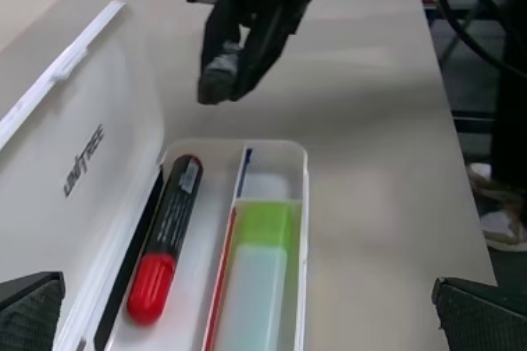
Query: For a 30 mm opening, is the red marker located at x=156, y=268 narrow enough? (yes/no)
Result: Yes
